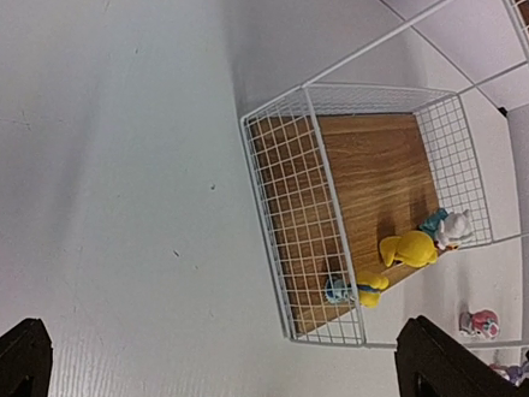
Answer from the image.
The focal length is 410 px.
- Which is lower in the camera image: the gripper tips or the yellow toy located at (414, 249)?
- the gripper tips
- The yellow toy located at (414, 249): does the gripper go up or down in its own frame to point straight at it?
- down
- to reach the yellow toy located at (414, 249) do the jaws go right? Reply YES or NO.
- YES
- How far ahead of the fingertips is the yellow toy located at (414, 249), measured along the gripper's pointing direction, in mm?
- 222mm
